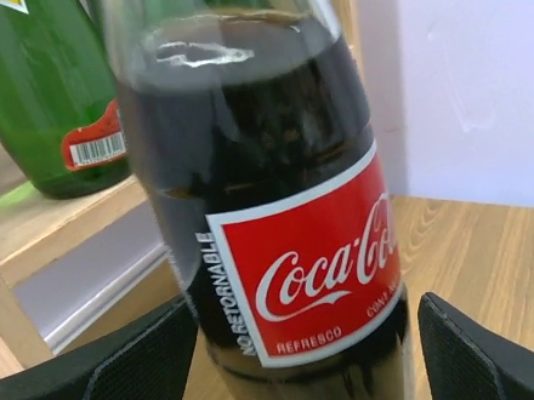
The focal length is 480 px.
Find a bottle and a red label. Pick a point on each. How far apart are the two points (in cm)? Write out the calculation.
Bottle: pixel (27, 50), depth: about 21.7 cm
Red label: pixel (311, 257), depth: about 10.6 cm
Difference in the image plane: about 16.4 cm
Depth difference = 21.7 - 10.6 = 11.1 cm
Straight-line distance = sqrt(difference in the image plane^2 + depth difference^2) = sqrt(16.4^2 + 11.1^2) = 19.8 cm
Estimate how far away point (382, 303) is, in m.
0.122
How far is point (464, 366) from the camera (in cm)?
10.3
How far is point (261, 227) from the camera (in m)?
0.101
